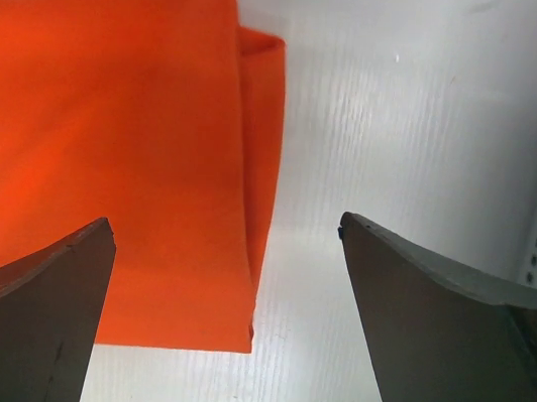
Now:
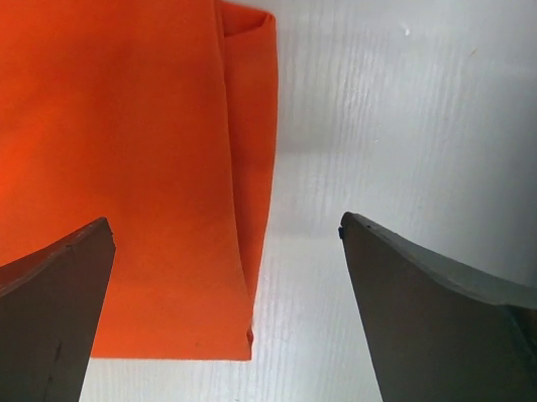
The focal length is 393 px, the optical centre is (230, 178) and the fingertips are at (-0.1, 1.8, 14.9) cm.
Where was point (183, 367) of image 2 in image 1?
[185, 361]
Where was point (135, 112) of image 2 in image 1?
[158, 118]
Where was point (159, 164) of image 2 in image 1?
[176, 165]
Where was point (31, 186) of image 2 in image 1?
[61, 182]
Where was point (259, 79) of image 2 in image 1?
[270, 93]
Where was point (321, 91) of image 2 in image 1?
[322, 106]
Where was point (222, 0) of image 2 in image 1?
[241, 26]
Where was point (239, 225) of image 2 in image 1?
[247, 219]
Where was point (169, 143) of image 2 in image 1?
[186, 147]
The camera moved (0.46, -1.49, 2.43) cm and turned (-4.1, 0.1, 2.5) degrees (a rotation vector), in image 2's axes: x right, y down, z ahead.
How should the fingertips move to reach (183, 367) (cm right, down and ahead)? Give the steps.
Match in image 1: (185, 361)
Lens distortion: small
Corrected for the turn = (185, 361) rotated by (4.1, -0.1, -2.5) degrees = (193, 330)
Shift in y = 330 − 367 = -37 px
Pixels from centre = 330 − 178 = 152 px
Depth = (focal length × move down − pixels from centre × move ahead) ÷ shift = (393 × (-1.49) − 152 × 2.43) ÷ (-37) = (-585.57 − 369.36) ÷ (-37) = -954.93 ÷ (-37) = 25.8 cm
Right of the camera = (x − centre x) × depth ÷ focal length = (183 − 230) × 25.8 ÷ 393 = -3.1 cm
Down from the camera = (y − centre y) × depth ÷ focal length = (367 − 178) × 25.8 ÷ 393 = 12.4 cm
From the fingertips = (right, down, depth) − fingertips = (-3.1, 12.4, 25.8) − (-0.1, 1.8, 14.9) = (-3.0, 10.6, 10.9) cm
Between the fingers? no
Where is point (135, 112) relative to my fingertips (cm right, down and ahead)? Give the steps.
Match in image 1: (158, 118)
Lens distortion: small
Corrected for the turn = (158, 118) rotated by (4.1, -0.1, -2.5) degrees = (153, 92)
Shift in y = 92 − 112 = -20 px
Pixels from centre = 92 − 178 = -86 px
Depth = (focal length × move down − pixels from centre × move ahead) ÷ shift = (393 × (-1.49) − (-86) × 2.43) ÷ (-20) = (-585.57 − (-208.98)) ÷ (-20) = -376.59 ÷ (-20) = 18.8 cm
Right of the camera = (x − centre x) × depth ÷ focal length = (135 − 230) × 18.8 ÷ 393 = -4.5 cm
Down from the camera = (y − centre y) × depth ÷ focal length = (112 − 178) × 18.8 ÷ 393 = -3.2 cm
From the fingertips = (right, down, depth) − fingertips = (-4.5, -3.2, 18.8) − (-0.1, 1.8, 14.9) = (-4.4, -5.0, 3.9) cm
Between the fingers? no
